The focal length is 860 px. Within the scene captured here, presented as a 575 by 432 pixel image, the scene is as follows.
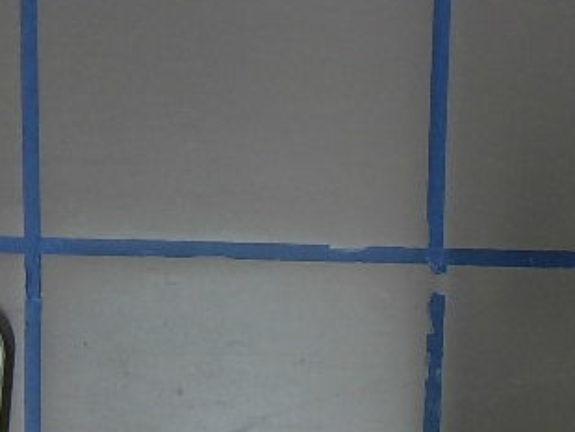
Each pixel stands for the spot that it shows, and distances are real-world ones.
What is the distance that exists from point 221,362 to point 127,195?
4.45 inches

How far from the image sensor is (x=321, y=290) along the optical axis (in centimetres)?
50.9

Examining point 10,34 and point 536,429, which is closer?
point 536,429

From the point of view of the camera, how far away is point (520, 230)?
49.6 cm

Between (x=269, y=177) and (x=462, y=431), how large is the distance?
0.623 feet

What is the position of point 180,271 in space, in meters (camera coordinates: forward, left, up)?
(0.519, 0.063, -0.033)

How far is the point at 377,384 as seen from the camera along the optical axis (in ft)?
1.654

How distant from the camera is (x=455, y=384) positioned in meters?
0.499

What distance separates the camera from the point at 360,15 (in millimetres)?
509

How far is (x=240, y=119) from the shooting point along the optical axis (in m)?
0.516

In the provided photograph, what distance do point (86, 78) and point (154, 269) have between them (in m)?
0.118

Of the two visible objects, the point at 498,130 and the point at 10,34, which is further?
the point at 10,34

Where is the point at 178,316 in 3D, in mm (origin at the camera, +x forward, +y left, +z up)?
(518, 64, -60)

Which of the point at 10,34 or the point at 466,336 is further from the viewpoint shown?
the point at 10,34

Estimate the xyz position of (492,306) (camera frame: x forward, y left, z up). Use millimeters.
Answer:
(497, -121, -53)

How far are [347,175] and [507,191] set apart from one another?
0.094 meters

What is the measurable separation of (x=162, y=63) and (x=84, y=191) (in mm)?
88

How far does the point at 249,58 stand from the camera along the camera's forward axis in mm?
516

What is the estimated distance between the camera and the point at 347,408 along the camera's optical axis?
50.6 cm

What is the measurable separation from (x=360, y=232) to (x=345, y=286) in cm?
3.3

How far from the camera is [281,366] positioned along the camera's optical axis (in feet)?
1.676
